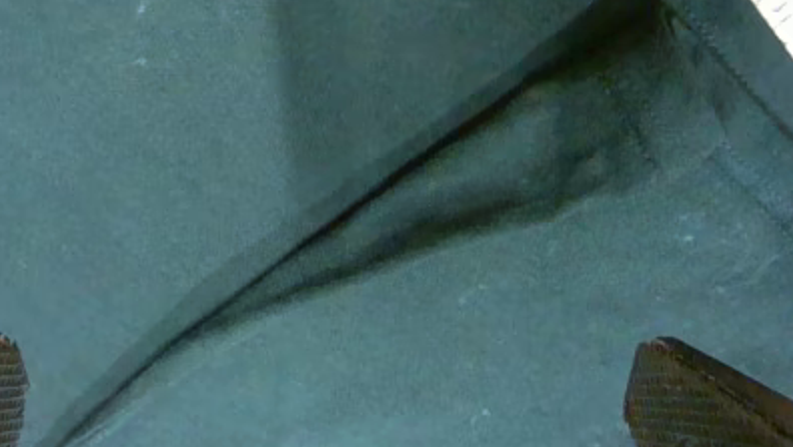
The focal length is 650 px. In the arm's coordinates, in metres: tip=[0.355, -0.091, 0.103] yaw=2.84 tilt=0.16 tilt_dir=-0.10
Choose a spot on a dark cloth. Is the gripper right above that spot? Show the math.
Dark cloth: at (355, 133)
Going straight down, the gripper lands at: (384, 88)
Error right in the image ~ -0.008 m
Error up in the image ~ -0.015 m
Image right, in the arm's axes = (cos(yaw), sin(yaw)) = (cos(2.84), sin(2.84)) = (-0.955, 0.297)
Image up, in the arm's axes = (-sin(yaw), cos(yaw)) = (-0.297, -0.955)
Move = error right * image right + error up * image up = -0.008 * (-0.955, 0.297) + (-0.015) * (-0.297, -0.955) = (0.012, 0.012) m
New position = tip + move = (0.355, -0.091) + (0.012, 0.012) = (0.367, -0.079) m
Distance to move = sqrt(0.012**2 + 0.012**2) = 0.017 m
Lined up (within 0.02 m)? 0.017 < 0.02, so yes
